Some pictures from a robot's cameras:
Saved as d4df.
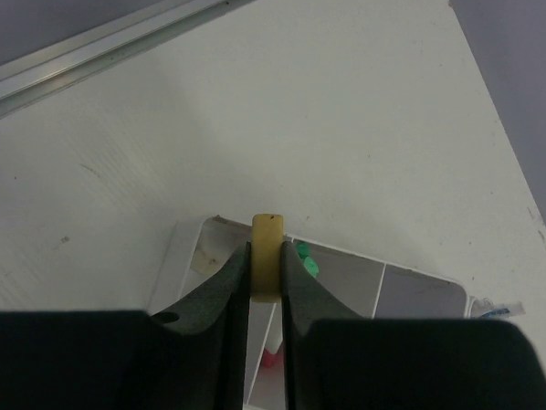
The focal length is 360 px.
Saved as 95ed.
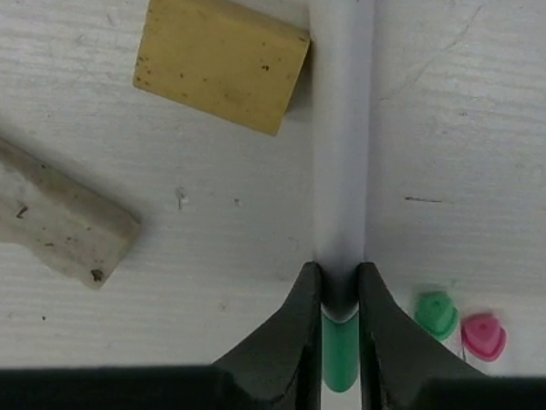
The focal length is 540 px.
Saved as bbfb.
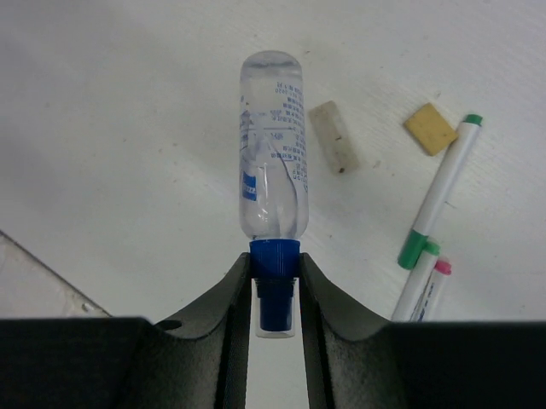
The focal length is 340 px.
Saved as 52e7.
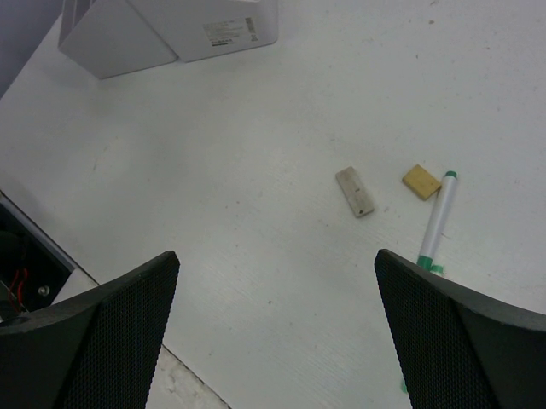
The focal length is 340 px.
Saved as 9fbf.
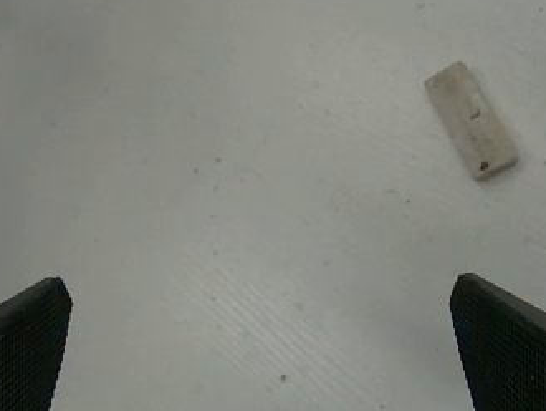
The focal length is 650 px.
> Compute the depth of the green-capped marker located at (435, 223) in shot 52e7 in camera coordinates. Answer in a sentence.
The green-capped marker located at (435, 223) in shot 52e7 sits 13.3 inches from the camera.
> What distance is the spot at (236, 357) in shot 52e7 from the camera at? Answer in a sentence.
Seen from the camera, the spot at (236, 357) in shot 52e7 lies at a depth of 14.3 inches.
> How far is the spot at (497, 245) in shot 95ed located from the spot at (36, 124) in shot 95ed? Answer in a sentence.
The 3D distance between the spot at (497, 245) in shot 95ed and the spot at (36, 124) in shot 95ed comes to 4.8 inches.
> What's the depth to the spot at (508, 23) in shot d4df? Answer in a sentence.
Along the camera's viewing axis, the spot at (508, 23) in shot d4df is 16.1 inches out.
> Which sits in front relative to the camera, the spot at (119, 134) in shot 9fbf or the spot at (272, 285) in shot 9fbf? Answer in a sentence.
Of the two, the spot at (119, 134) in shot 9fbf and the spot at (272, 285) in shot 9fbf, the one nearest the camera is the spot at (272, 285) in shot 9fbf.
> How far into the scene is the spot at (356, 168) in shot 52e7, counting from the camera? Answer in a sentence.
The spot at (356, 168) in shot 52e7 is at a depth of 14.8 inches.
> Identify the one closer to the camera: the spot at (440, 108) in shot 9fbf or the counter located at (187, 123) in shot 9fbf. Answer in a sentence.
In the depth comparison of the spot at (440, 108) in shot 9fbf and the counter located at (187, 123) in shot 9fbf, the closer one is the spot at (440, 108) in shot 9fbf.
